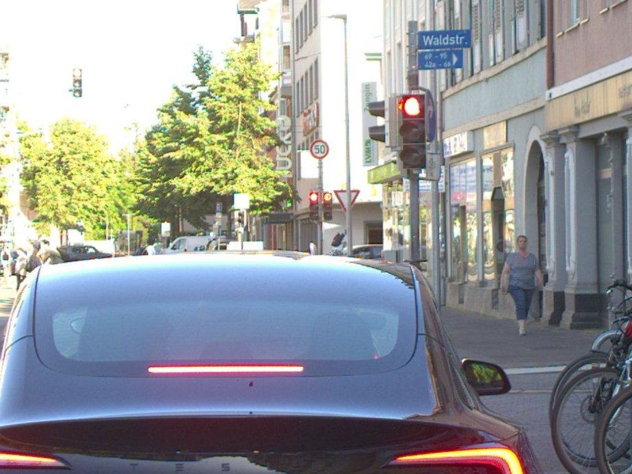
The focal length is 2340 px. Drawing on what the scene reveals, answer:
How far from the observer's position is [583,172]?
3921 cm

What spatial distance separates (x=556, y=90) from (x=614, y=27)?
569 centimetres

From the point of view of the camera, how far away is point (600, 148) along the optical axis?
37.5 m

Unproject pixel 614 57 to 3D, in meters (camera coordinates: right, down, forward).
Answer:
(4.57, -2.73, 36.22)

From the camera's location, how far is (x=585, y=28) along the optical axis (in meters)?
39.1

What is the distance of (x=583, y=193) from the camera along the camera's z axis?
129 ft

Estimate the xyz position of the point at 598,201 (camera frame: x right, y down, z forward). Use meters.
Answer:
(4.50, -0.56, 37.49)

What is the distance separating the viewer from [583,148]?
129ft

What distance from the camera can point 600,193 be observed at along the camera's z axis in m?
37.4

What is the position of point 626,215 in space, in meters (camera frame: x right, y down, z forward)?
(4.93, -0.33, 37.52)

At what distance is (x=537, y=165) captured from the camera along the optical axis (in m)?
44.1

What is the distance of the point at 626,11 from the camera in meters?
35.0

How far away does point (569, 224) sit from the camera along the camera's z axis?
39.4 meters

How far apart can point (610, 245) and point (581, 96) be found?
275cm
